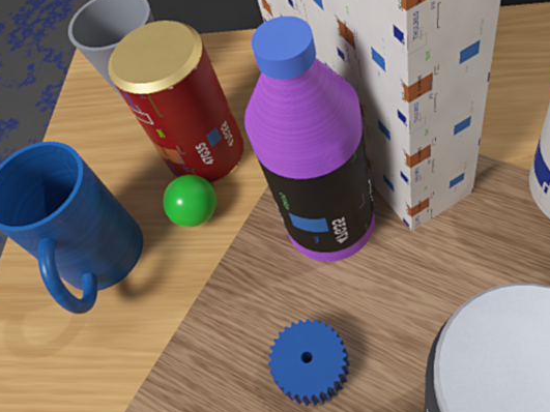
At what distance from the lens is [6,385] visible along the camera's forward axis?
0.42 m

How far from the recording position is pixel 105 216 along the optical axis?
40.4cm

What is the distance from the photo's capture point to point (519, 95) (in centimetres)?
45.6

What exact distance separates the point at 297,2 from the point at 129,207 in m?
0.22

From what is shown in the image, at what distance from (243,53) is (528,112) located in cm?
25.9

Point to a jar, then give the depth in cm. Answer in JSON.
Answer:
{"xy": [531, 390], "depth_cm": 23.0}

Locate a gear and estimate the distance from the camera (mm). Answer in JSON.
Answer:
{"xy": [315, 374], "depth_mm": 358}

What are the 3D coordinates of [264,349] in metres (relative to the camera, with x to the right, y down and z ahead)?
(-0.007, 0.096, 0.396)

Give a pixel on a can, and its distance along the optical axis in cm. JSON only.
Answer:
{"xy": [177, 99], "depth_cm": 38.6}

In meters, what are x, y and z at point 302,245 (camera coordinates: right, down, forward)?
(0.020, 0.028, 0.408)

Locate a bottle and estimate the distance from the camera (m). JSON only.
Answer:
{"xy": [310, 143], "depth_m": 0.302}

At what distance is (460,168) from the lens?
1.244ft

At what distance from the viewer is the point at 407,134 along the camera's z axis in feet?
1.04

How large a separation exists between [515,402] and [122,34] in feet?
1.42

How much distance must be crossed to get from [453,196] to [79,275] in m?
0.27

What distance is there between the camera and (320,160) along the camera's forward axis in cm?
31.0

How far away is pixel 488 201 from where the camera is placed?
41.4 cm

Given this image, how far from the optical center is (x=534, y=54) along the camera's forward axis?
0.47 metres
